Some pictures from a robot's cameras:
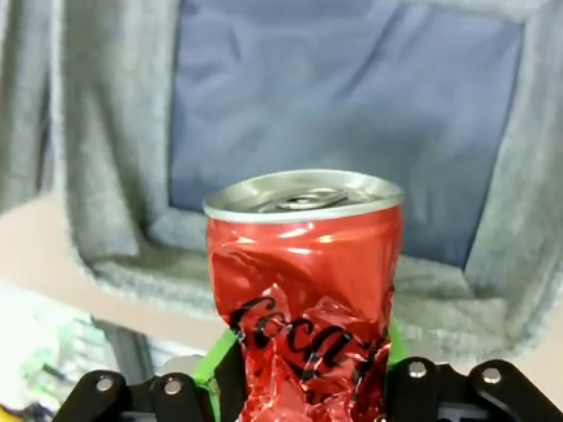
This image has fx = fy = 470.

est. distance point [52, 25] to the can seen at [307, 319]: 7.7 in
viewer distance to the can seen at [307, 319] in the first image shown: 5.1 in
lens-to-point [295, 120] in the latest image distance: 11.6 in
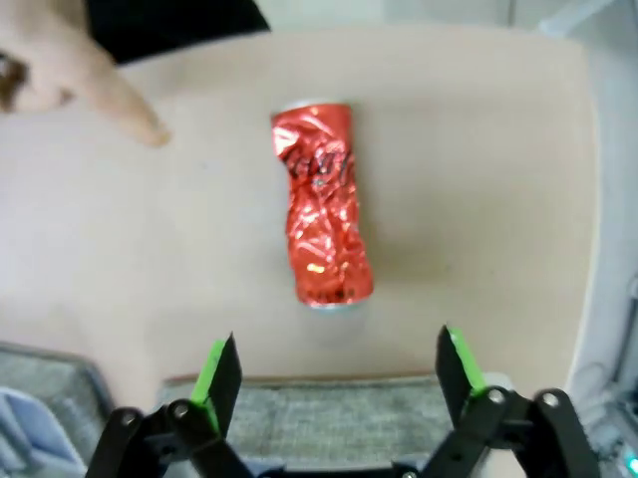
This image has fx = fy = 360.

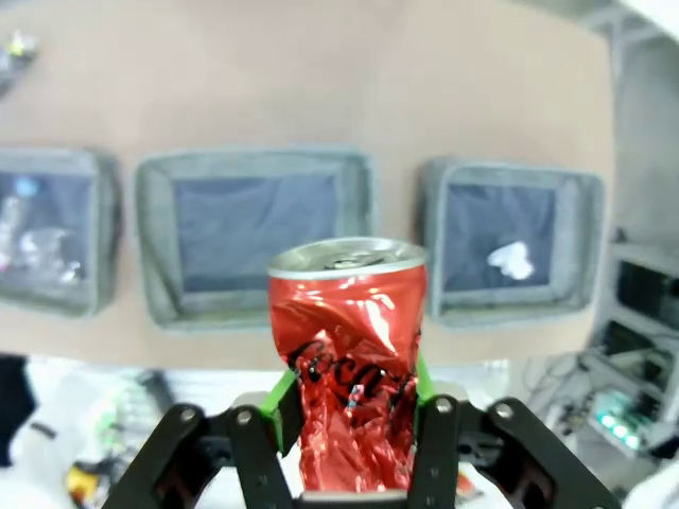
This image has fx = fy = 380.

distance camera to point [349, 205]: 20.2 in
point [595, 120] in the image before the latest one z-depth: 8.4 in
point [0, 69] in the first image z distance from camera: 9.9 in
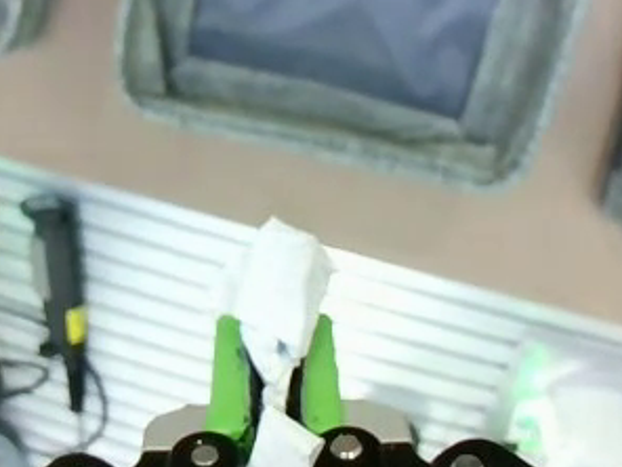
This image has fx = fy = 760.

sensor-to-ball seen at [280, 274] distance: 5.6 in
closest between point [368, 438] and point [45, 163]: Point [368, 438]
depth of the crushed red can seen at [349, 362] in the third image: 4.7 in
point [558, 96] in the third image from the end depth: 8.5 in
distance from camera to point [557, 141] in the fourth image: 22.5 in
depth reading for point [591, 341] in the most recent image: 32.0 in
